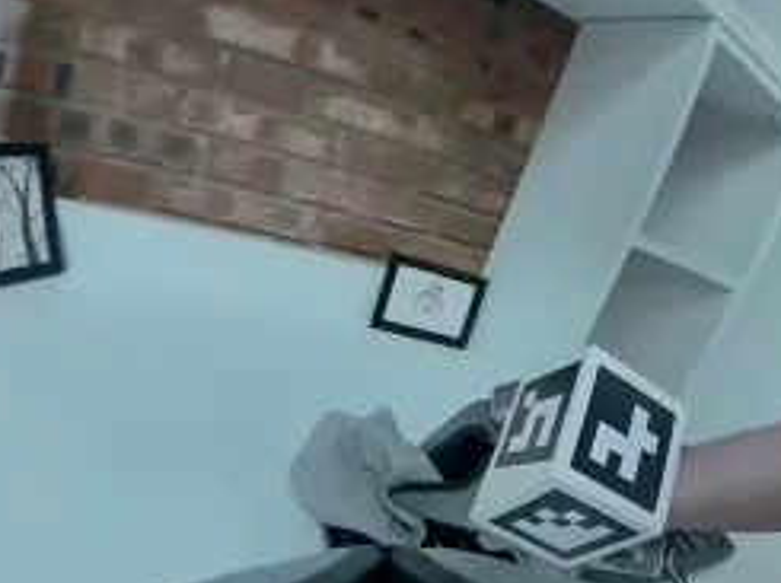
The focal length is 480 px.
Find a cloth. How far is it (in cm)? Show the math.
Position in the image: (349, 473)
Endpoints: (349, 525), (387, 411)
Span in the image = √((387 − 349)² + (525 − 411)²) = 120 px
Actual span ≈ 8.7 cm
Depth = focal length × actual span ÷ span in the image = 480 × 8.7 ÷ 120 = 34.8 cm
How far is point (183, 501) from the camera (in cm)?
30.4
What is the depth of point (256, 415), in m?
0.419
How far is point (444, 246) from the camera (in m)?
0.785
